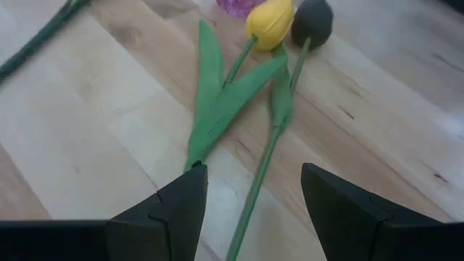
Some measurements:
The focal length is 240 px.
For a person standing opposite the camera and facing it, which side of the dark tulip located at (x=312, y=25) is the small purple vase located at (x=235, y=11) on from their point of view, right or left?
right
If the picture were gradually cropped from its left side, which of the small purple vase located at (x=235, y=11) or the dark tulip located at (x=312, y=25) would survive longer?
the dark tulip
